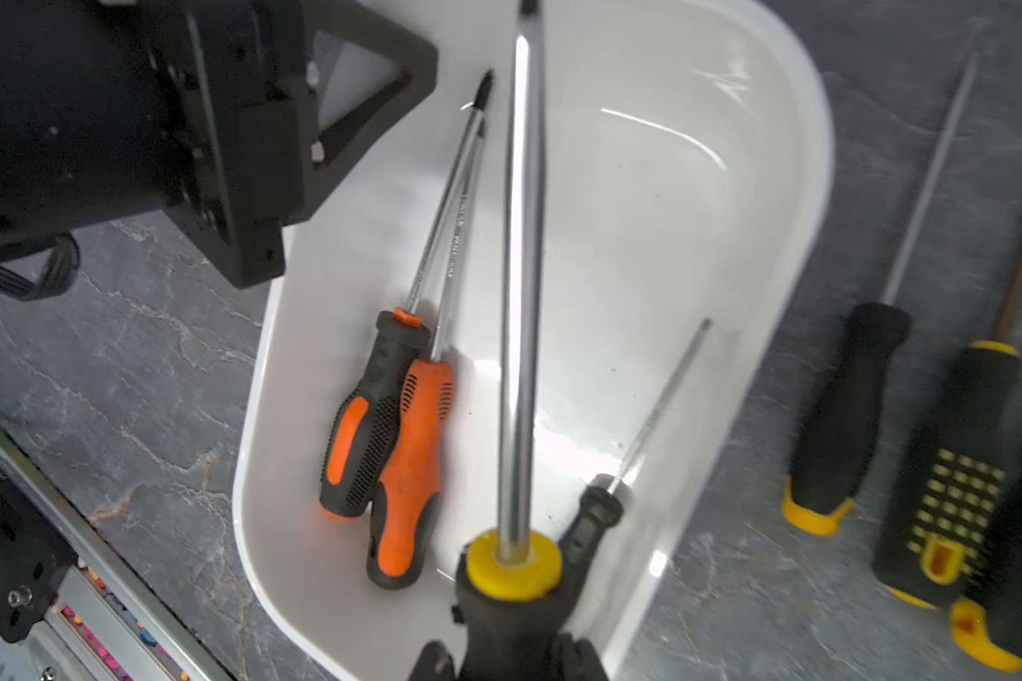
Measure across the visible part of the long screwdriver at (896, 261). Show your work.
Real span ≈ 16.9 cm
Endpoints: (807, 531), (946, 112)
Span in the image = sqrt((946 - 807)^2 + (531 - 112)^2) = 441 px
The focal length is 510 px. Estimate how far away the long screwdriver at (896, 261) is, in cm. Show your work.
Distance from the camera = focal length * real span / span in the image = 510 * 16.9 / 441 = 19.5 cm
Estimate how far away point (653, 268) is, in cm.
23.2
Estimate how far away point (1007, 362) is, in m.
0.188
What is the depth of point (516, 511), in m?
0.084
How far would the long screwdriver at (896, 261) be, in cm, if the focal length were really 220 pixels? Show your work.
Distance from the camera = focal length * real span / span in the image = 220 * 16.9 / 441 = 8.4 cm
